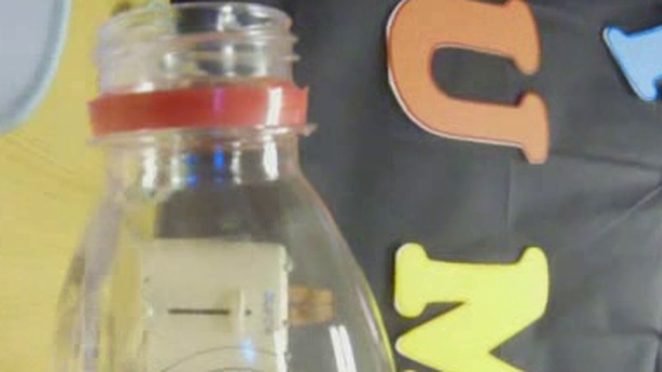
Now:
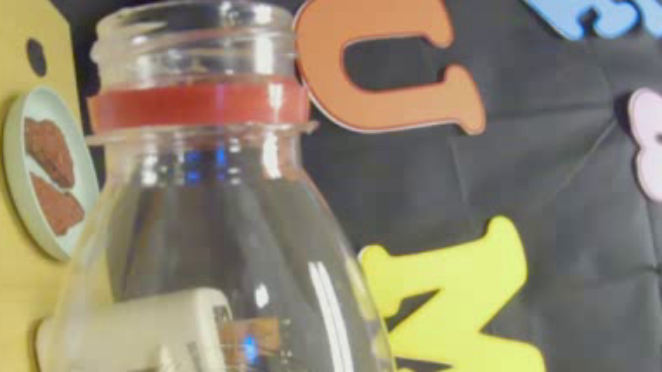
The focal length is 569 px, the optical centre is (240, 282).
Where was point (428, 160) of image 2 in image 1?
[486, 176]
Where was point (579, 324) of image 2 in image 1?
[577, 368]
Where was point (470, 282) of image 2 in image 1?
[493, 303]
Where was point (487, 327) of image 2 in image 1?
[497, 350]
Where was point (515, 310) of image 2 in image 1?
[525, 340]
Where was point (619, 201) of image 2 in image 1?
[645, 263]
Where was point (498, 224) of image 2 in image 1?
[532, 254]
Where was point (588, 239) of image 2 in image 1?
[607, 290]
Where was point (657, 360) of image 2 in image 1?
out of view
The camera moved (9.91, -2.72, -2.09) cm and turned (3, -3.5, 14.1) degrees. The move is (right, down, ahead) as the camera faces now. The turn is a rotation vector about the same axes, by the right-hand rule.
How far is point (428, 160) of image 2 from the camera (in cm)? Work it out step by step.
Same point in image 1: (486, 176)
Lens distortion: too large to triangulate
Estimated depth ≈ 86.1 cm
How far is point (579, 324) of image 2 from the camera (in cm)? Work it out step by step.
Same point in image 1: (577, 368)
Lens distortion: too large to triangulate
Estimated depth ≈ 85.7 cm
